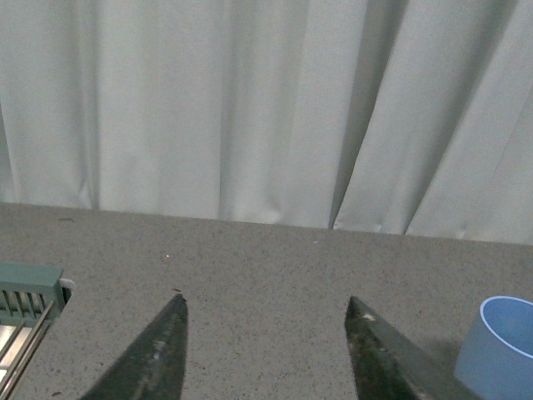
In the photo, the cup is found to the right of the gripper.
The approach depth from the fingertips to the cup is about 158 millimetres.
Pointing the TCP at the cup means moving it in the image down.
